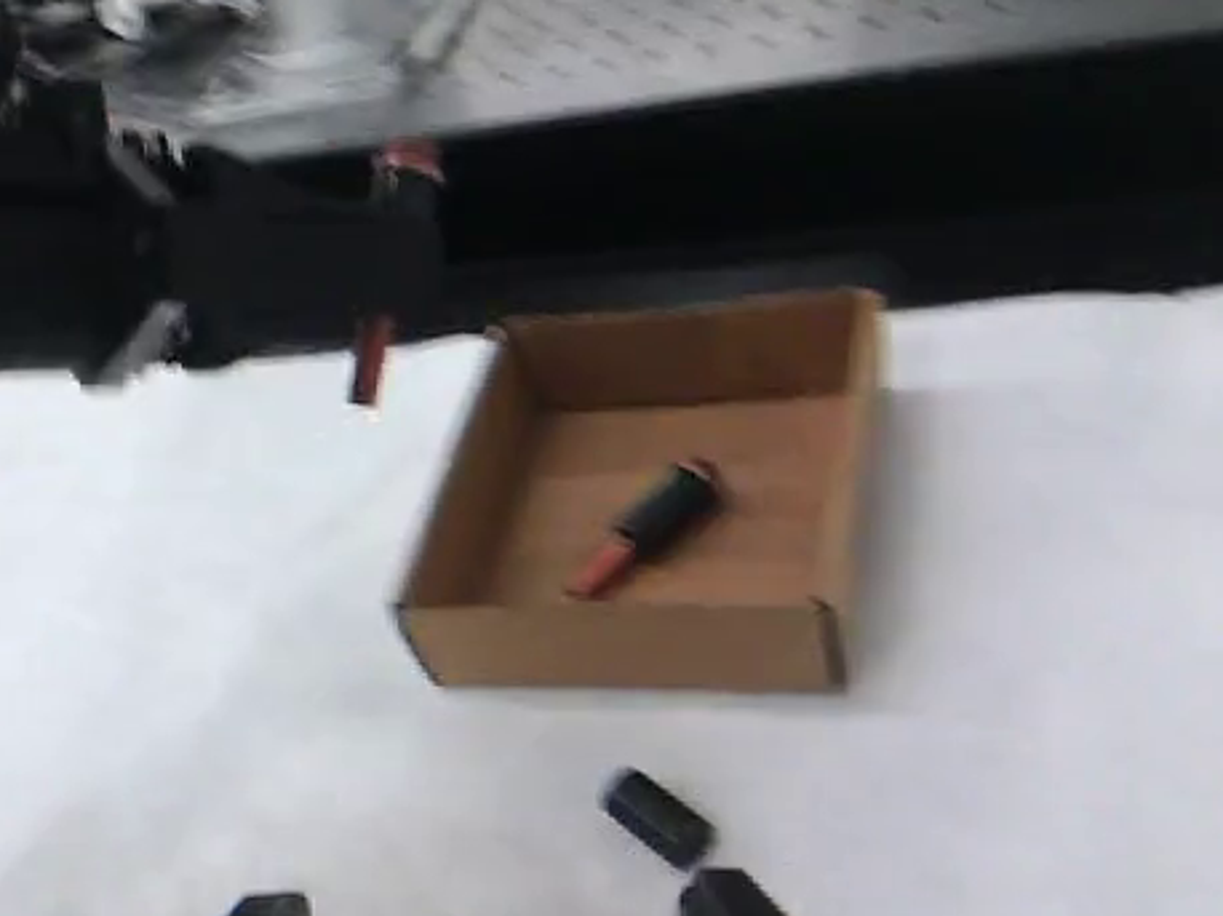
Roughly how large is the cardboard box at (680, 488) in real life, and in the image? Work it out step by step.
Physical size ≈ 13.7 cm
Opposite edges: (444, 484), (858, 492)
Size in the image = √((858 - 444)² + (492 - 484)²) = 414 px
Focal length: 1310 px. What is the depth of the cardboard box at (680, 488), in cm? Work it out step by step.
Distance from the camera = focal length × physical size / size in the image = 1310 × 13.7 / 414 = 43.4 cm
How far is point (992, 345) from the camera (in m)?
0.452
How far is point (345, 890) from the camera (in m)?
0.397
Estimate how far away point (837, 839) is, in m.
0.367
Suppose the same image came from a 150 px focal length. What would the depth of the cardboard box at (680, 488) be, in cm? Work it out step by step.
Distance from the camera = focal length × physical size / size in the image = 150 × 13.7 / 414 = 5.0 cm
